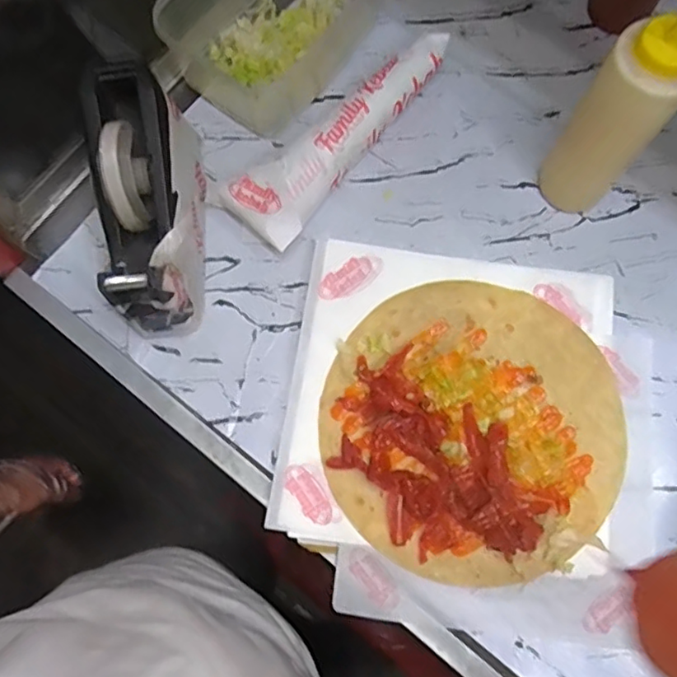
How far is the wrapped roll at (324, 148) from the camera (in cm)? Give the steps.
Endpoints: (443, 33), (266, 242)
Actual span ≈ 25.4 cm
Apparent span = √((443 - 266)² + (242 - 33)²) = 274 px
Focal length ≈ 580 px
Depth = focal length × actual span / apparent span = 580 × 25.4 / 274 = 53.8 cm
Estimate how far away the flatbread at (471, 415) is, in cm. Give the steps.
Endpoints: (318, 433), (626, 433)
Actual span ≈ 25.5 cm
Apparent span = 626 - 318 = 308 px
Depth = focal length × actual span / apparent span = 580 × 25.5 / 308 = 48.0 cm
